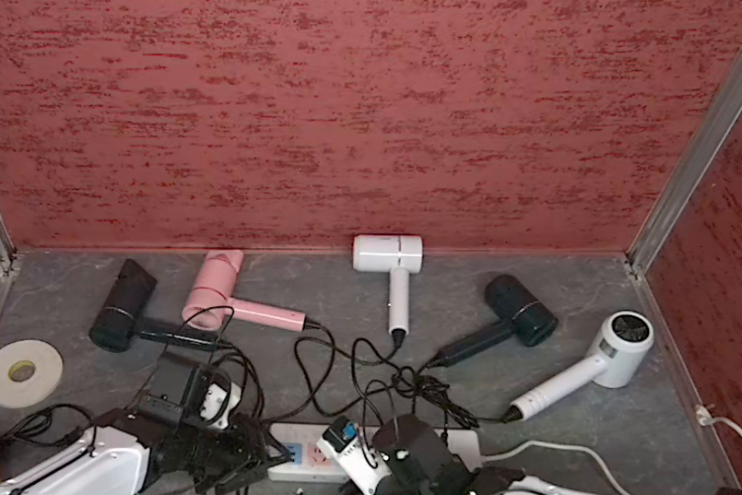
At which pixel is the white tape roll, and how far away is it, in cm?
(21, 373), 105.8 cm
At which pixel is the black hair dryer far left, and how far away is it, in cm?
(118, 324), 106.6 cm
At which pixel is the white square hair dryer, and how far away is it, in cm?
(399, 255), 115.5 cm
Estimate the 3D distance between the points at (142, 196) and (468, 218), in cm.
58.2
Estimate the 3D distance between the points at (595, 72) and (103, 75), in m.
0.727
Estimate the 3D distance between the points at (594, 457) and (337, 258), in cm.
54.1
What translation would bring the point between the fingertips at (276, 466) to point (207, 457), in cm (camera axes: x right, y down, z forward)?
-7.7, -3.4, -10.6
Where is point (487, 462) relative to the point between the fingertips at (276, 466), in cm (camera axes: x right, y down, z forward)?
29.8, 1.2, 8.1
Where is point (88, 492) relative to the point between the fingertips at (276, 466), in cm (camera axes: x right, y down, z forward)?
-15.0, -4.8, -31.1
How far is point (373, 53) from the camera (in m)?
0.952
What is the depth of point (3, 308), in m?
1.173
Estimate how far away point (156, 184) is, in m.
1.149
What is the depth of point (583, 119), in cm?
104.3
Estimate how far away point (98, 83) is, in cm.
99.8
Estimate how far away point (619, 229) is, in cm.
122.2
